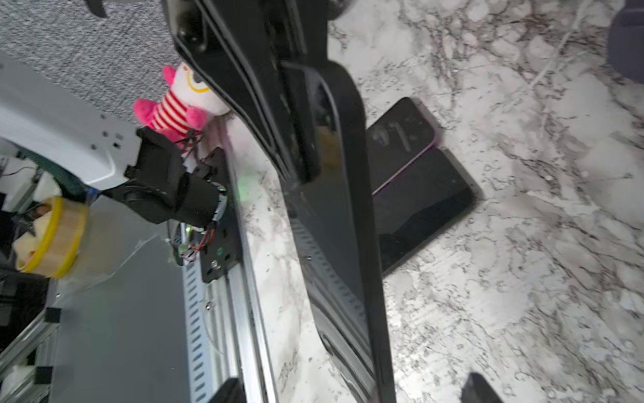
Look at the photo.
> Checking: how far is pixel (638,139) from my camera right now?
24 centimetres
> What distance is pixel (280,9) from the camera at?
11 centimetres
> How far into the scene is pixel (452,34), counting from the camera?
37 centimetres
